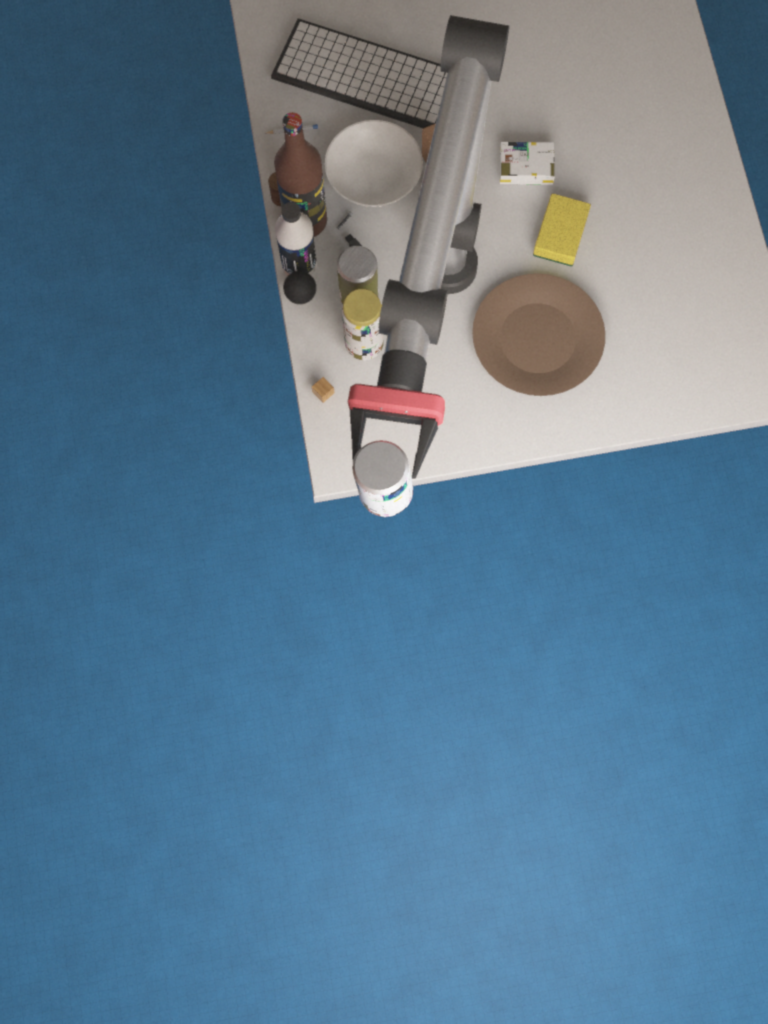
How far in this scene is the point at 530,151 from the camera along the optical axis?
2252mm

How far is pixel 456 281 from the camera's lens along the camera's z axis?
217.7 centimetres

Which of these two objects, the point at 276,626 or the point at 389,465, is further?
the point at 276,626

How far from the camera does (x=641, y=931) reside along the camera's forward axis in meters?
2.685

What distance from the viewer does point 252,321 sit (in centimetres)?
308.3

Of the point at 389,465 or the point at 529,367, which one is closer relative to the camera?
the point at 389,465

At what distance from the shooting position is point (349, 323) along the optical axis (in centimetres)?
205.3

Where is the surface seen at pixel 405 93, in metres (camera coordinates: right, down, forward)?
(0.038, -0.747, 2.302)

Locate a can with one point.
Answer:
[382,477]

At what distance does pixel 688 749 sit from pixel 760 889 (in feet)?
1.046

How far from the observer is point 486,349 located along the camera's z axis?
2.164m

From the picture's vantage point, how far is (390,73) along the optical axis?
2313 mm

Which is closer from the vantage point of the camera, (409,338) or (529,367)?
(409,338)

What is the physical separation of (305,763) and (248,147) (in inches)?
59.96

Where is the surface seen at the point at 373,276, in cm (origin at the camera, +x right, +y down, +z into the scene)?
(-1.7, -38.3, 209.5)

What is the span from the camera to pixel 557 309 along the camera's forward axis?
219.4cm

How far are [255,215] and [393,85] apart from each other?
0.919 m

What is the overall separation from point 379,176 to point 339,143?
90 millimetres
